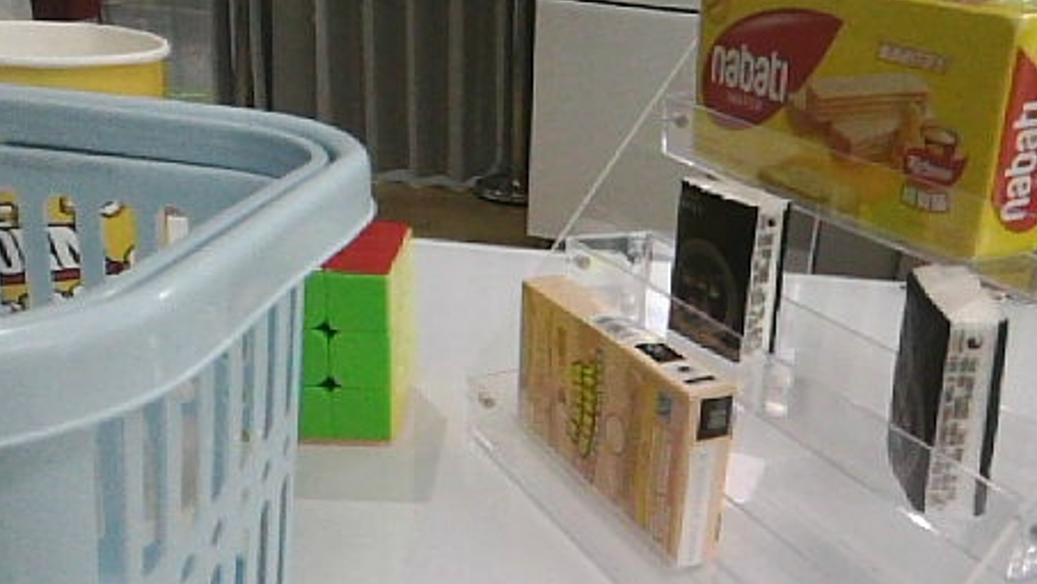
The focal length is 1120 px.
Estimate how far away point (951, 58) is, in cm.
42.3
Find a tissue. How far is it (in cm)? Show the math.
Position in the image: (948, 390)
Edges: (932, 508), (961, 270)
Size in pixels = √((961 - 932)² + (508 - 270)²) = 240 px
Physical size ≈ 8.3 cm
Depth = focal length × physical size / size in pixels = 1120 × 8.3 / 240 = 38.7 cm
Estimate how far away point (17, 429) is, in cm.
19.4
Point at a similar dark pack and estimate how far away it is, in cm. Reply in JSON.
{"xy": [726, 266], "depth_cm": 49.9}
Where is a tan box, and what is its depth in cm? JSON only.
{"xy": [626, 417], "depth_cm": 49.1}
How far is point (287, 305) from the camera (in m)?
0.332
